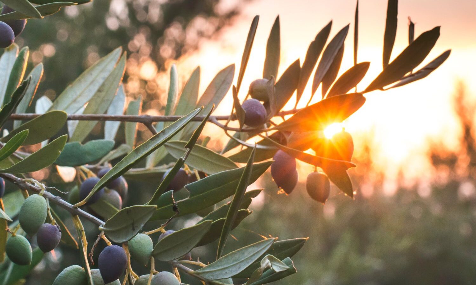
1. Before I do anything, I need to know how wide the ripening olive @ (284, 171) is. [inches]
0.5 inches.
2. Whats the length of the olive leaf @ (142, 151)
[inches]
2.4 inches.
3. Can you measure the ripening olive @ (284, 171) to the olive leaf @ (142, 151)? [inches]
3.8 inches.
4. Length of the ripening olive @ (284, 171)? [inches]
0.9 inches.
